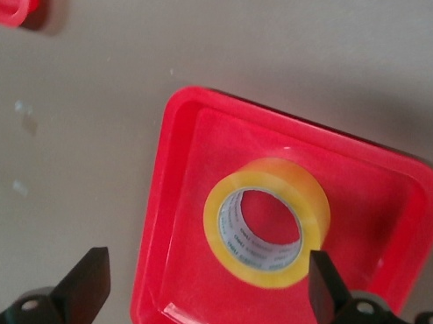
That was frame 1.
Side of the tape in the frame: right.
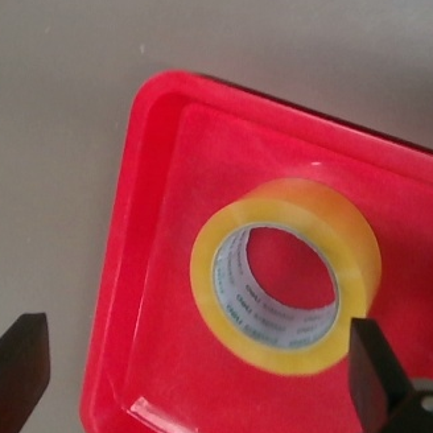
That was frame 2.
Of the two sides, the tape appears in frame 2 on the right.
